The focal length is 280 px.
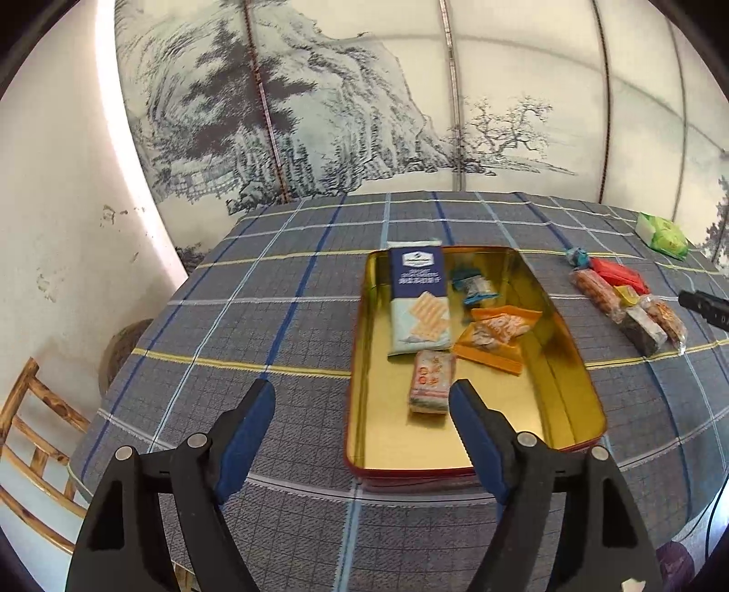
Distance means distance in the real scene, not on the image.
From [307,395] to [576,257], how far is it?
399 millimetres

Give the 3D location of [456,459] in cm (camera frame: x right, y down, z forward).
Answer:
(7.0, 11.1, 17.9)

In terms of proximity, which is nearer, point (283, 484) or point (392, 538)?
point (392, 538)

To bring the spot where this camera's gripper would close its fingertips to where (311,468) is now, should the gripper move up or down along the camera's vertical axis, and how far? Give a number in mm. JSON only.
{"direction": "down", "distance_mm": 85}

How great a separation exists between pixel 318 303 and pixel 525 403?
9.80 inches

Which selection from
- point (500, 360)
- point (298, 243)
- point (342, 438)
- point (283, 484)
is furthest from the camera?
point (298, 243)

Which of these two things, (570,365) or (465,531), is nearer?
(465,531)

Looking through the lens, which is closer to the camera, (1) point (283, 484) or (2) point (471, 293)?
(1) point (283, 484)

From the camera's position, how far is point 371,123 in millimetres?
608

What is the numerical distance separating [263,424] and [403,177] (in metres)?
0.748

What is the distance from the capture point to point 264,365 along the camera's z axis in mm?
269

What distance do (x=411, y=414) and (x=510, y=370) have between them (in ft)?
0.323

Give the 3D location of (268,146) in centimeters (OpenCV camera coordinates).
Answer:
(-25.7, -44.5, 64.1)

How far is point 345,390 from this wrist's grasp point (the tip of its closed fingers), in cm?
11.4

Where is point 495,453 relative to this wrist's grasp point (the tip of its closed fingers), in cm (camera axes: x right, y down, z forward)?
(3.8, 0.7, -6.4)

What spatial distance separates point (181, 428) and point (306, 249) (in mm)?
329

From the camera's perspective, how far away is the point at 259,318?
327mm

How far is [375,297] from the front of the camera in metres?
0.319

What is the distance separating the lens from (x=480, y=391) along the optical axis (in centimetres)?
22.0

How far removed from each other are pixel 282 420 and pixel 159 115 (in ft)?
3.038

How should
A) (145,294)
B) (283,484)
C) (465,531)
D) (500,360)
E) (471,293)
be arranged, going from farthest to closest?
(145,294), (471,293), (500,360), (283,484), (465,531)

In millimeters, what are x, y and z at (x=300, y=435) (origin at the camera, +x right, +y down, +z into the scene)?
(-50, 102, 208)

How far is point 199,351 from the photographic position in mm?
295

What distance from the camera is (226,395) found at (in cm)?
24.3

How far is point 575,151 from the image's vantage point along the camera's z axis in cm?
54.4

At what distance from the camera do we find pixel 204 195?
727 mm

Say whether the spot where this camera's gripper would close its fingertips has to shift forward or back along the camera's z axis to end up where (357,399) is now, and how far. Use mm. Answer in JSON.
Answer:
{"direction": "forward", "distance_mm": 68}
